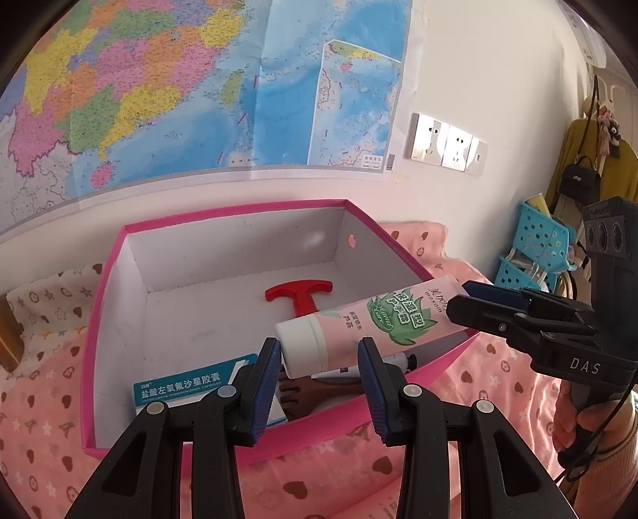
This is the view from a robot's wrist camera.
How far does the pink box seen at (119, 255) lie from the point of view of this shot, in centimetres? 19.4 cm
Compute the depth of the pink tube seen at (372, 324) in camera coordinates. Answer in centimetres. 13.0 cm
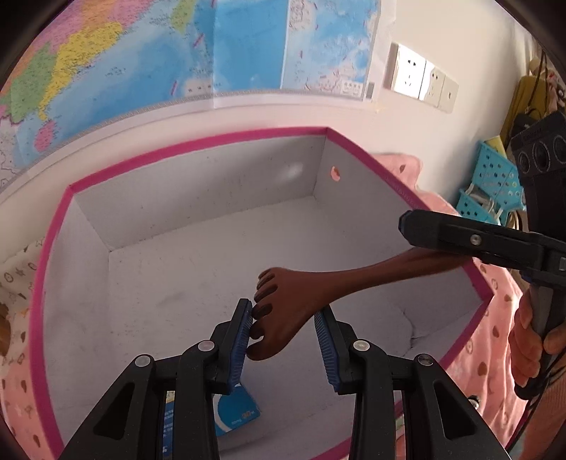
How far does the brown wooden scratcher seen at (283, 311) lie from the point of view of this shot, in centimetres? 9.6 cm
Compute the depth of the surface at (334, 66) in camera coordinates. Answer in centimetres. 19.3 cm
